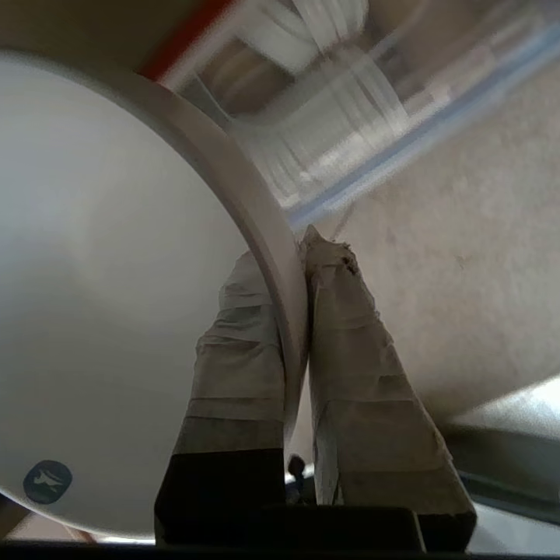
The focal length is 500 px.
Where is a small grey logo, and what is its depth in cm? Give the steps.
Position in the image: (49, 477)
Edge pixels: (32, 468), (60, 496)
Apparent size = √((60 - 32)² + (496 - 468)²) = 40 px
Actual size ≈ 1.0 cm
Distance from the camera = focal length × actual size / apparent size = 500 × 1.0 / 40 = 12.5 cm
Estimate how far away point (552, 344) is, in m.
0.621
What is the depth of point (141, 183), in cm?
11.5
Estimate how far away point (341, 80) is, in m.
0.342
